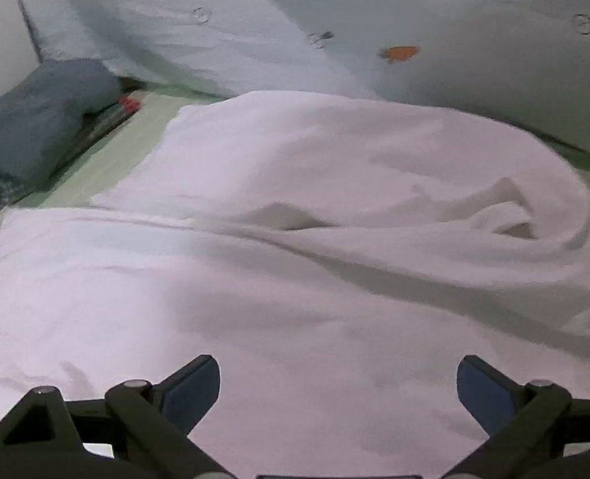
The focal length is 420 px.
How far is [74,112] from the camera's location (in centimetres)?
56.2

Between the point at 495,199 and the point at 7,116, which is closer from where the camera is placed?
the point at 495,199

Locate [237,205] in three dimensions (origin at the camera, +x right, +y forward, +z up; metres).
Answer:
(-0.063, 0.460, 0.037)

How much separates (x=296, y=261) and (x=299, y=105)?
27.2 centimetres

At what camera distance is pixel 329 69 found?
2.051ft

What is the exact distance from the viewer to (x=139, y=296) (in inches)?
15.55

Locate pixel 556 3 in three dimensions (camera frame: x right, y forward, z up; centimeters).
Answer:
(32.3, 40.1, 30.9)

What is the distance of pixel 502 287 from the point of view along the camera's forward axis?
359 mm

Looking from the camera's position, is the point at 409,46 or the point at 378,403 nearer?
the point at 378,403

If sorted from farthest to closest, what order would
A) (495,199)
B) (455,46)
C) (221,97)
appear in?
(221,97)
(455,46)
(495,199)

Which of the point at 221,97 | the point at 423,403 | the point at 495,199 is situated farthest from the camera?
the point at 221,97

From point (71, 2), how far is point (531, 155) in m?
0.820

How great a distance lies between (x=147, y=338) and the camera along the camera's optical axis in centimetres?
36.0

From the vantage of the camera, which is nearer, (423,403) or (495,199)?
(423,403)

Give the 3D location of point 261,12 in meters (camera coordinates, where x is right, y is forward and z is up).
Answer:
(-0.058, 0.591, 0.353)

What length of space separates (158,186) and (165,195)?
0.115 ft

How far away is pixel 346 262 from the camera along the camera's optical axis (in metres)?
0.405

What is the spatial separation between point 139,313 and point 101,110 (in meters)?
0.416

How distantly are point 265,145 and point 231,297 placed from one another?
0.757 ft

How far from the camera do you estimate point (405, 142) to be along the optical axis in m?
0.501

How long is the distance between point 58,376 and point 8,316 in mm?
122

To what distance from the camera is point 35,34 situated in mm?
678

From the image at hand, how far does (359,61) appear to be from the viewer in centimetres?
60.0
